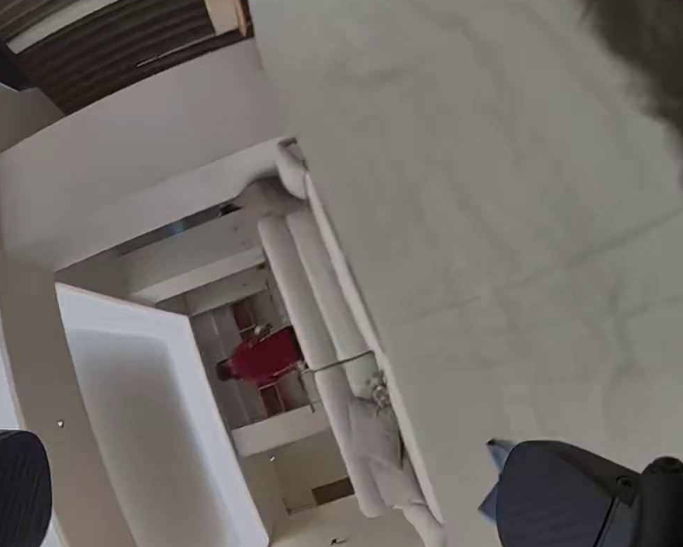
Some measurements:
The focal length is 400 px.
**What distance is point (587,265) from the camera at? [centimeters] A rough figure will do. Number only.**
26

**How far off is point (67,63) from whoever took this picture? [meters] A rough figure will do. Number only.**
2.89

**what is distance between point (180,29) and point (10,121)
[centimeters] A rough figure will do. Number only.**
190

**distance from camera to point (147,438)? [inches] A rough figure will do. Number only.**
145

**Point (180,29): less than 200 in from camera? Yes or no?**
yes

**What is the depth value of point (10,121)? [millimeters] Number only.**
2366

